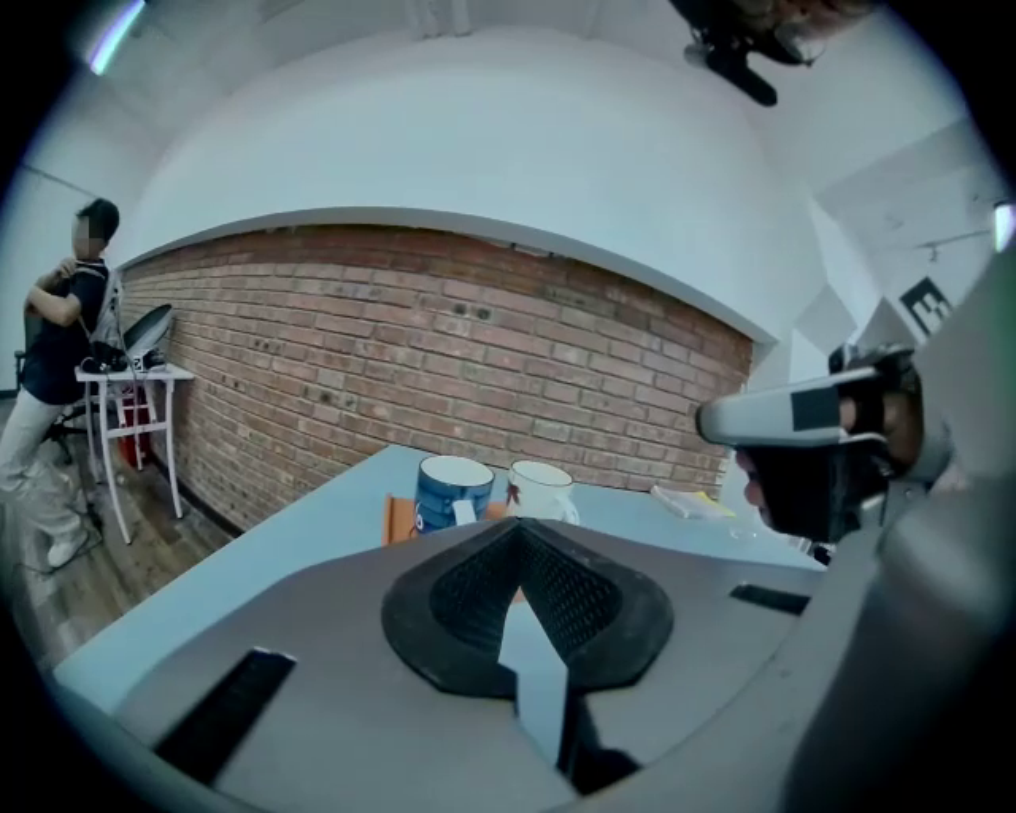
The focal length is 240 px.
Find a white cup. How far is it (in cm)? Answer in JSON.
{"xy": [543, 491], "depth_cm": 25.2}
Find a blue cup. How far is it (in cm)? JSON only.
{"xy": [453, 494], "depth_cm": 20.3}
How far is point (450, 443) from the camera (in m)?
0.690
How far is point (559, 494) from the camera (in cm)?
25.7
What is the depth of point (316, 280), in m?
0.626
